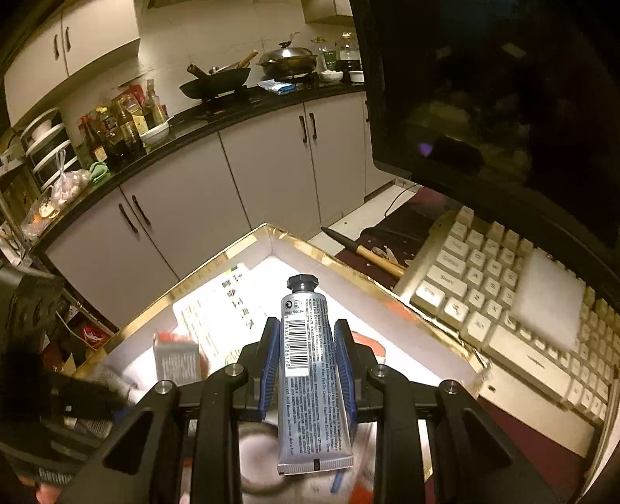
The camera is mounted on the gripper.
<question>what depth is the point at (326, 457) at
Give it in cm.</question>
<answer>Around 6.8 centimetres</answer>
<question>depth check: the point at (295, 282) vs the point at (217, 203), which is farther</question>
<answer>The point at (217, 203)</answer>
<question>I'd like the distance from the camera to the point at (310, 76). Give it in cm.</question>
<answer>Around 98.1 centimetres</answer>
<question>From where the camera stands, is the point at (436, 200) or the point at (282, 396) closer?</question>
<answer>The point at (282, 396)</answer>
